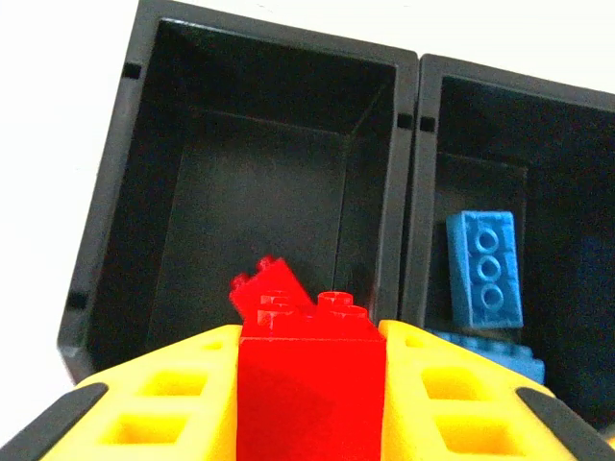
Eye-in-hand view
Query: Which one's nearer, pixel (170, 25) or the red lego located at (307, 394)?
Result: The red lego located at (307, 394) sits closer.
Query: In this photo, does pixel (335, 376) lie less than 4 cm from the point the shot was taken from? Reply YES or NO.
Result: NO.
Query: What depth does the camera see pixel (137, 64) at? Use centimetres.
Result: It's about 14.8 cm away.
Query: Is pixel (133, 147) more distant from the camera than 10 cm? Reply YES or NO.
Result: YES.
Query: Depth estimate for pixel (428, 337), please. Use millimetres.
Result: Depth: 84 mm.
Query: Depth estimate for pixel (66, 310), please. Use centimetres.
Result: Close to 13.2 cm.
